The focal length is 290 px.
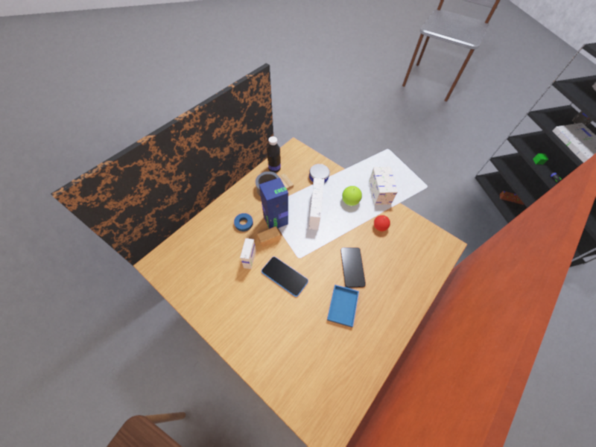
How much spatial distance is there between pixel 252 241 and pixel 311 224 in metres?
0.229

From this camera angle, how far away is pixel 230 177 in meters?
1.383

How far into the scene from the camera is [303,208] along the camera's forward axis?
114.0 centimetres

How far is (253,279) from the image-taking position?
0.987 m

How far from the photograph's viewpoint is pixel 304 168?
1249 mm

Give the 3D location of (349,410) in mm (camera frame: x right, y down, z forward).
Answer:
(140, 511, 800)

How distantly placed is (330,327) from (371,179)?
60.6 cm

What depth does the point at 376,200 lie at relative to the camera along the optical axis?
1134mm

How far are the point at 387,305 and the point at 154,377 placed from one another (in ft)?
3.723

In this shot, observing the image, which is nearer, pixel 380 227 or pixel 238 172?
pixel 380 227

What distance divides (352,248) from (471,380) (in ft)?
1.939

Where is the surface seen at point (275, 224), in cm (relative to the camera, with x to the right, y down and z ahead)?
(-8.2, 0.4, 105.9)

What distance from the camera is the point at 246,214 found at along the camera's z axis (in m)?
1.097

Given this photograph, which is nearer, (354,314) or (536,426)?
(354,314)

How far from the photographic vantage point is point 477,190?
1993 millimetres

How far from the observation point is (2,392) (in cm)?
131.2

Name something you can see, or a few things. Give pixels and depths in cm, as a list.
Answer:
- phone (352, 267): 100.9 cm
- box (274, 203): 94.9 cm
- can (319, 172): 119.3 cm

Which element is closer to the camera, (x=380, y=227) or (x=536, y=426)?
(x=380, y=227)
